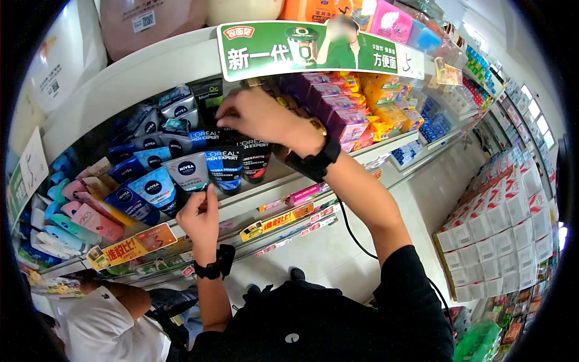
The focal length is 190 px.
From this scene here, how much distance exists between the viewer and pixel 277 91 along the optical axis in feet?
1.601

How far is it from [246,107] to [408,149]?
5.627 feet

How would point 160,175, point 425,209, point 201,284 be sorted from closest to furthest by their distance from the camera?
1. point 160,175
2. point 201,284
3. point 425,209

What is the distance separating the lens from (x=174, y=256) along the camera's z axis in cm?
54.1

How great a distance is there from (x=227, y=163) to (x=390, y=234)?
28.5cm

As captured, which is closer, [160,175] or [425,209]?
[160,175]

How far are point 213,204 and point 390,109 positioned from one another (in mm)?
586

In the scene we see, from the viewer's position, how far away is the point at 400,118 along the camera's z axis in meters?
0.514

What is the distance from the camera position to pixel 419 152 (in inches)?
61.45

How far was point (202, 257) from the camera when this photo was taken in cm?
29.2

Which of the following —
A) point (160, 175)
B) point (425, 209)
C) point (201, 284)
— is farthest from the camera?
point (425, 209)

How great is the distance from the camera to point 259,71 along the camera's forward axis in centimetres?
12.0

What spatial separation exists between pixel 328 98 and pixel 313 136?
19.2cm

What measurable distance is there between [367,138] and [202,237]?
0.451m

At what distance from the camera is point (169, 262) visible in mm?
536

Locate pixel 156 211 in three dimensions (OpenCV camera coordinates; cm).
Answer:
(-27.0, 6.1, 30.4)

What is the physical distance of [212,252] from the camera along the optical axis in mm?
306

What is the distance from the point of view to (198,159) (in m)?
0.266

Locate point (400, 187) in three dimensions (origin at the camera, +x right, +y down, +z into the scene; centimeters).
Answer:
(132.8, 7.4, 193.3)

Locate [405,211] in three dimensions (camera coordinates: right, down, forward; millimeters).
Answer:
(1163, 303, 1562)

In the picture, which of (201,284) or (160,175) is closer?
(160,175)

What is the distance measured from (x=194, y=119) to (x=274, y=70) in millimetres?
261
